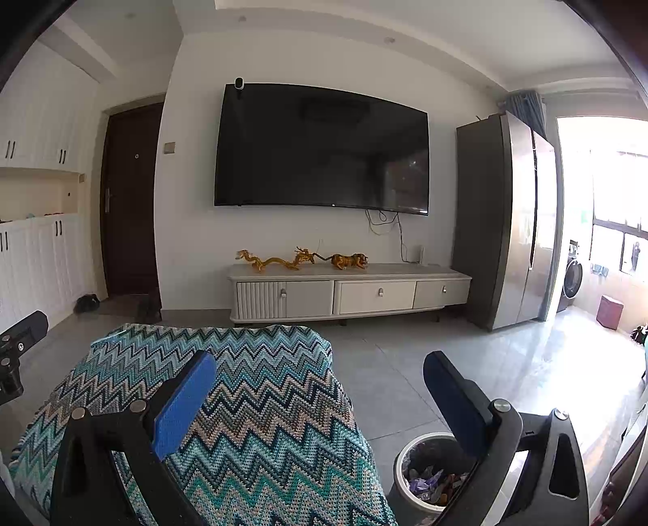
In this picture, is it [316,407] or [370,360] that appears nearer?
[316,407]

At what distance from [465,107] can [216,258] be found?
8.630ft

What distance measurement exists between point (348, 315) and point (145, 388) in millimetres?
1376

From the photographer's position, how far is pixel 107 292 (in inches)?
76.83

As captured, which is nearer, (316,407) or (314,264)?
(316,407)

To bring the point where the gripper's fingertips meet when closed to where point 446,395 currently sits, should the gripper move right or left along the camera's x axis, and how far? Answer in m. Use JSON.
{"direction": "right", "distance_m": 0.052}

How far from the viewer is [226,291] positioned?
166.2cm

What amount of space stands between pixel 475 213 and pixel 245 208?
178.4cm

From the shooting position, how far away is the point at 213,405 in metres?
0.357

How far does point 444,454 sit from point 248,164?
1718 mm

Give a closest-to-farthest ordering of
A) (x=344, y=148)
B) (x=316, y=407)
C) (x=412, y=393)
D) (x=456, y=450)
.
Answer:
(x=316, y=407) < (x=456, y=450) < (x=412, y=393) < (x=344, y=148)

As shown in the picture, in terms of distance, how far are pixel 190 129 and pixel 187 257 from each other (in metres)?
0.913

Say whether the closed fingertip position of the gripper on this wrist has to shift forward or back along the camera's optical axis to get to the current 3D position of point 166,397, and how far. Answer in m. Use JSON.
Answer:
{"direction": "back", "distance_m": 0.058}

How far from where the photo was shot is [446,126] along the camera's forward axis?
5.572 ft

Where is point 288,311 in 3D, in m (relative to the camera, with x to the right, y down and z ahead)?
(-0.187, 0.181, 1.507)

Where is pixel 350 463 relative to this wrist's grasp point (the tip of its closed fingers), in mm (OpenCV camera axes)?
(41, 203, 135)

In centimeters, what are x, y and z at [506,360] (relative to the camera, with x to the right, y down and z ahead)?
(123.2, 51.8, 123.6)

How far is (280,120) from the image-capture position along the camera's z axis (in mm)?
1385

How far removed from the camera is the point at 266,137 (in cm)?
139.5

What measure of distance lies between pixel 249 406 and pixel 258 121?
1.622 metres

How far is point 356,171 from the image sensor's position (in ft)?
5.245

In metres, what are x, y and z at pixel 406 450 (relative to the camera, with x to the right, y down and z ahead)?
(0.208, 0.405, 0.471)

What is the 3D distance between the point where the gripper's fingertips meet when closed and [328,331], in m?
1.561

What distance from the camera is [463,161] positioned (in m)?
1.745

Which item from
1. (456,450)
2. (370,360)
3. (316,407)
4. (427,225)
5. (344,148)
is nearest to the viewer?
(316,407)

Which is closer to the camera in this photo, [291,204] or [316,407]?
[316,407]

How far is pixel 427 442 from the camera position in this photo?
1.648 ft
